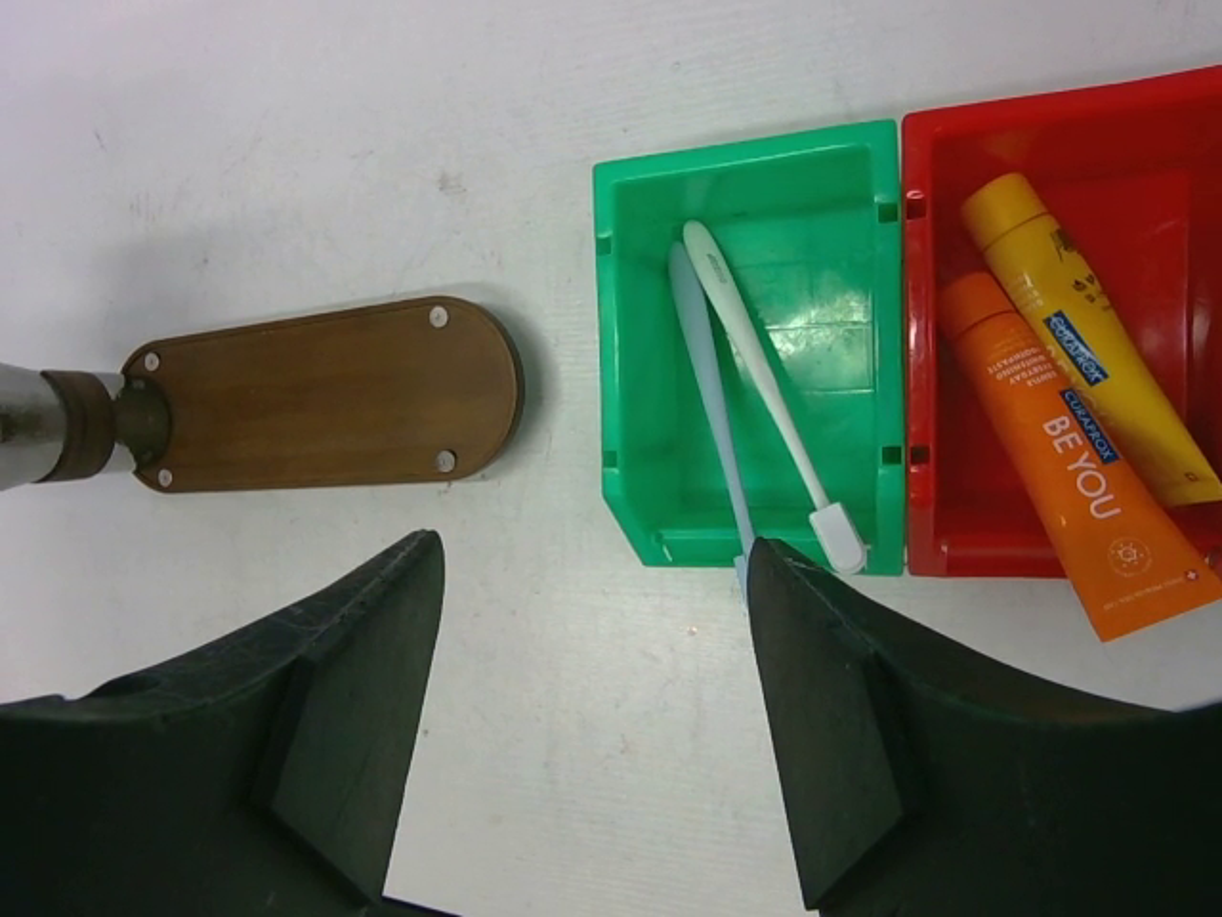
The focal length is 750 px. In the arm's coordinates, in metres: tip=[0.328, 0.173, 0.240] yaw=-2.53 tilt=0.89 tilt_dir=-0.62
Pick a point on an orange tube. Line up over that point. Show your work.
Orange tube: pixel (1135, 572)
Where the gripper would land: (779, 474)
Offset right in the picture ≈ 0.136 m
Offset up in the picture ≈ -0.027 m
Picture right, in the arm's axes = (cos(yaw), sin(yaw)) = (cos(-2.53), sin(-2.53)) = (-0.819, -0.574)
Picture up, in the arm's axes = (-sin(yaw), cos(yaw)) = (0.574, -0.819)
Move = offset right · picture right + offset up · picture up = 0.136 · (-0.819, -0.574) + (-0.027) · (0.574, -0.819) = (-0.127, -0.056) m
Target = tip + move = (0.328, 0.173) + (-0.127, -0.056) = (0.201, 0.117) m
Length of the move = √((-0.127)² + (-0.056)²) = 0.139 m
Lined up before the move (within 0.02 m)? 0.139 ≥ 0.02, so no
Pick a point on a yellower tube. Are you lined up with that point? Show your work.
Yellower tube: pixel (1045, 276)
Where the gripper would land: (779, 474)
Offset right in the picture ≈ 0.108 m
Offset up in the picture ≈ 0.084 m
Picture right, in the arm's axes = (cos(yaw), sin(yaw)) = (cos(-2.53), sin(-2.53)) = (-0.819, -0.574)
Picture up, in the arm's axes = (-sin(yaw), cos(yaw)) = (0.574, -0.819)
Move = offset right · picture right + offset up · picture up = 0.108 · (-0.819, -0.574) + 0.084 · (0.574, -0.819) = (-0.040, -0.131) m
Target = tip + move = (0.328, 0.173) + (-0.040, -0.131) = (0.288, 0.042) m
Length of the move = √((-0.040)² + (-0.131)²) = 0.137 m
Lined up (within 0.02 m)? 0.137 ≥ 0.02, so no
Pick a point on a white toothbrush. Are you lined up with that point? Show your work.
White toothbrush: pixel (837, 535)
Where the gripper would land: (779, 474)
Offset right in the picture ≈ 0.033 m
Offset up in the picture ≈ -0.019 m
Picture right, in the arm's axes = (cos(yaw), sin(yaw)) = (cos(-2.53), sin(-2.53)) = (-0.819, -0.574)
Picture up, in the arm's axes = (-sin(yaw), cos(yaw)) = (0.574, -0.819)
Move = offset right · picture right + offset up · picture up = 0.033 · (-0.819, -0.574) + (-0.019) · (0.574, -0.819) = (-0.038, -0.003) m
Target = tip + move = (0.328, 0.173) + (-0.038, -0.003) = (0.290, 0.170) m
Length of the move = √((-0.038)² + (-0.003)²) = 0.038 m
Lined up (within 0.02 m)? 0.038 ≥ 0.02, so no
